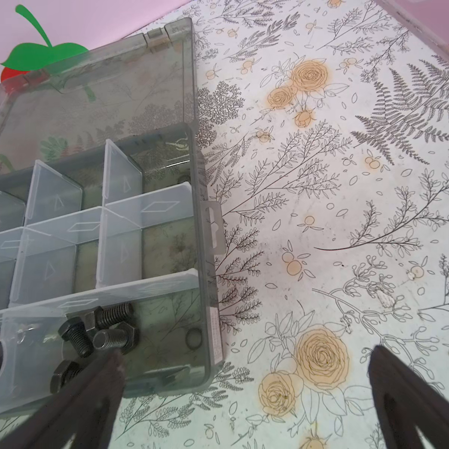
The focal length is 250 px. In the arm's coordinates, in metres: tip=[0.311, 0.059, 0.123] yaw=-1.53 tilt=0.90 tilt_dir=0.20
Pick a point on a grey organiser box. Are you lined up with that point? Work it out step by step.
Grey organiser box: at (70, 232)
Where the gripper would land if lowered vertically: (277, 352)
Gap right in the picture ≈ -0.183 m
Gap up in the picture ≈ 0.092 m
Picture right, in the arm's axes = (cos(yaw), sin(yaw)) = (cos(-1.53), sin(-1.53)) = (0.041, -0.999)
Picture up, in the arm's axes = (-sin(yaw), cos(yaw)) = (0.999, 0.041)
Move = gap right * picture right + gap up * picture up = -0.183 * (0.041, -0.999) + 0.092 * (0.999, 0.041) = (0.084, 0.187) m
New position = tip + move = (0.311, 0.059) + (0.084, 0.187) = (0.395, 0.246) m
Length of the move = sqrt(0.084^2 + 0.187^2) = 0.205 m
Lined up (within 0.02 m)? 0.205 >= 0.02, so no
